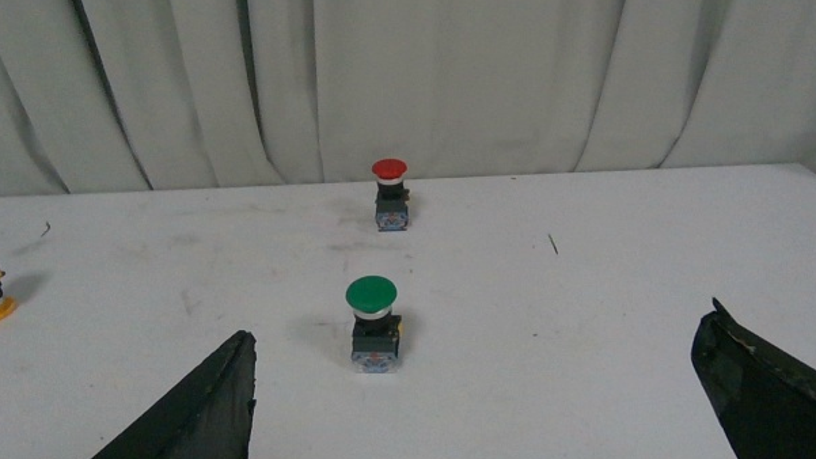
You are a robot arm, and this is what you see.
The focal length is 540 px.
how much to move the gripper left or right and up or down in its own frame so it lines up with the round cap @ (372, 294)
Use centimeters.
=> left 3.8; down 18.4
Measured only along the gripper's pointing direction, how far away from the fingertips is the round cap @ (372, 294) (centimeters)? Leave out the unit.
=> 24.1
